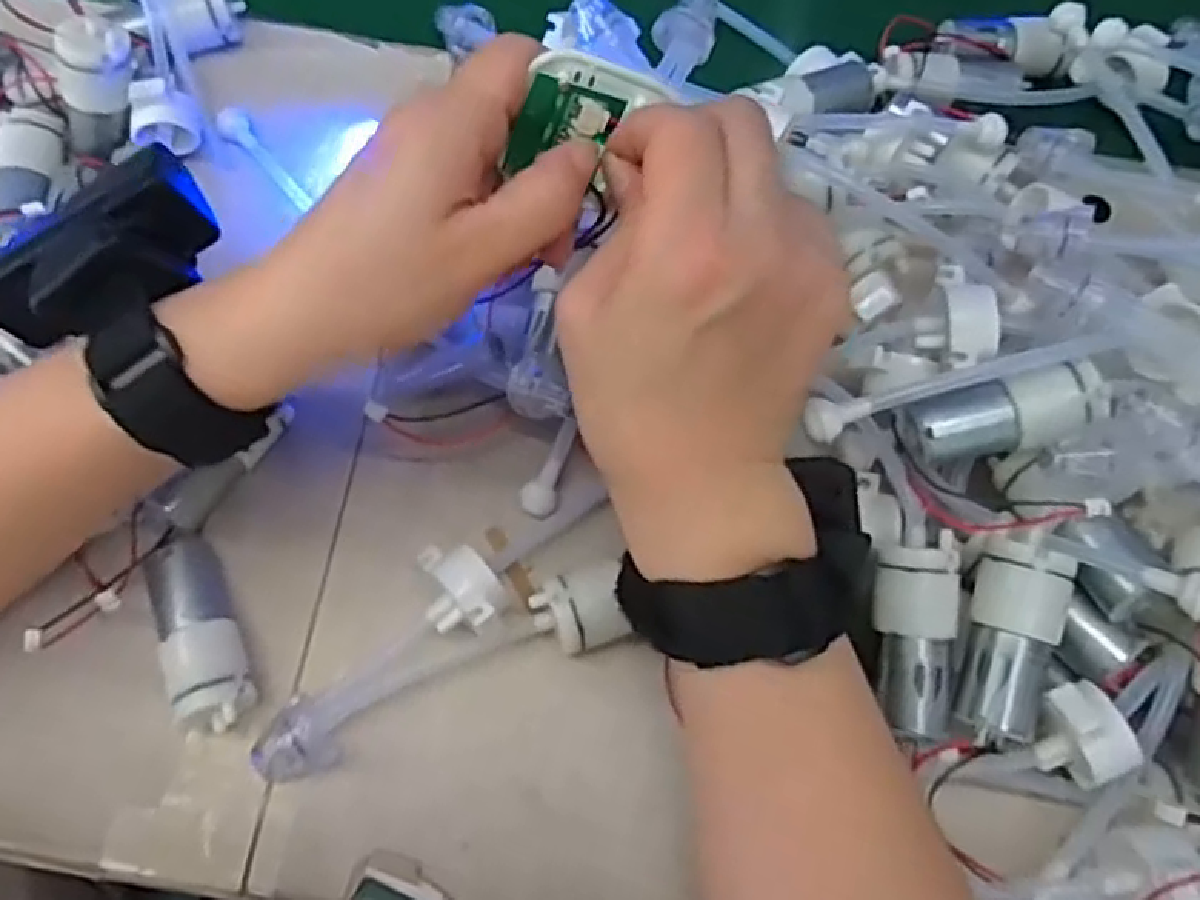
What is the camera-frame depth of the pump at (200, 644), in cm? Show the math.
Edges: (178, 533), (220, 733)
Physical span across the view ≈ 7.0 cm
Span in pixels = sqrt((220 - 178)^2 + (733 - 533)^2) = 204 px
Focal length ≈ 960 px
Depth = focal length * physical span / span in pixels = 960 * 7.0 / 204 = 32.9 cm
